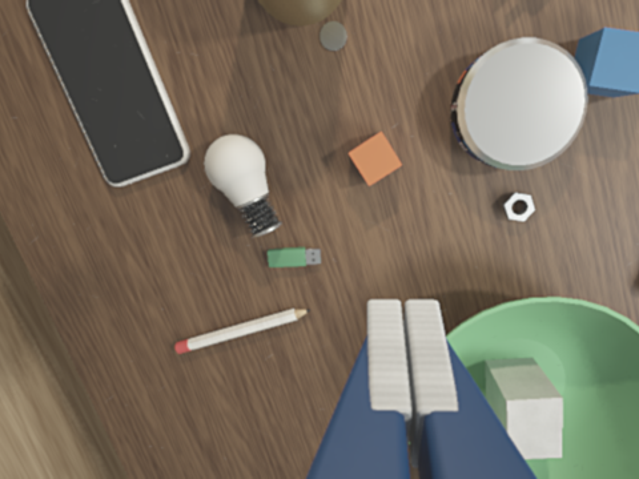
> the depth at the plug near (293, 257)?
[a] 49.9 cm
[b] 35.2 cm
b
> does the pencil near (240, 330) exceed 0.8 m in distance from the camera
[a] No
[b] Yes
a
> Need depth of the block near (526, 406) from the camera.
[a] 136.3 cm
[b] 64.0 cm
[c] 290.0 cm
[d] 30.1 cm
d
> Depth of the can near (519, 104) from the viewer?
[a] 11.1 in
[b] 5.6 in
a
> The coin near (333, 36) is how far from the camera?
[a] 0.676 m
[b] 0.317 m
b
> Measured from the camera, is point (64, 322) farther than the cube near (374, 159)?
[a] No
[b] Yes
b
